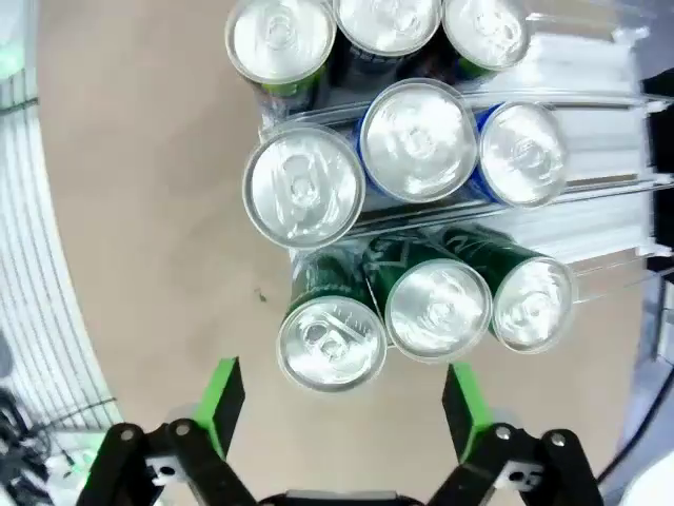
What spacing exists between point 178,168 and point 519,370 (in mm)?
368

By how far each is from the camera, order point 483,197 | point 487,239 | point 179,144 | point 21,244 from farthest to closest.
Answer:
point 21,244 → point 179,144 → point 487,239 → point 483,197

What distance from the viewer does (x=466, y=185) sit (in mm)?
176

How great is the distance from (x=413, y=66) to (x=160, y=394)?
35.7cm

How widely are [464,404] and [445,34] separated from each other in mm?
163

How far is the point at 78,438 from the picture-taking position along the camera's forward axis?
486 millimetres

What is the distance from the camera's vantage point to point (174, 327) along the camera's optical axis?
0.318 m

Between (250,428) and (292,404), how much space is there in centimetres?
5.4

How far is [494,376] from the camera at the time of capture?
0.339m

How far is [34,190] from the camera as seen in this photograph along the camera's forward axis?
40.8cm

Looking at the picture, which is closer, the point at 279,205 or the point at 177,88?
the point at 279,205

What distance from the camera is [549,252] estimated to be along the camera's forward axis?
0.307 metres

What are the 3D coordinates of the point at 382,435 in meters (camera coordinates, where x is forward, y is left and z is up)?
(0.349, -0.047, -0.173)

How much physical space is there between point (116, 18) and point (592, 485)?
0.421 meters

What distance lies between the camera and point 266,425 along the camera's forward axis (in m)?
0.344

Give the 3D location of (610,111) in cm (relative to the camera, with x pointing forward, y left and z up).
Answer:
(27.6, -26.5, 14.5)

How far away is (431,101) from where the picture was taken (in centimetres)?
14.6

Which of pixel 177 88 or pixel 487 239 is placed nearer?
pixel 487 239

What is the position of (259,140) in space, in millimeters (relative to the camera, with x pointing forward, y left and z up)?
(284, 60, 95)

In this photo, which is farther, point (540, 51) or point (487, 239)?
point (540, 51)

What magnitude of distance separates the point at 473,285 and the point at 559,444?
96 mm

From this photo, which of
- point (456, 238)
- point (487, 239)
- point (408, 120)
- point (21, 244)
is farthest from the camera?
point (21, 244)

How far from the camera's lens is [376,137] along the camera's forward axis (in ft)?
0.491
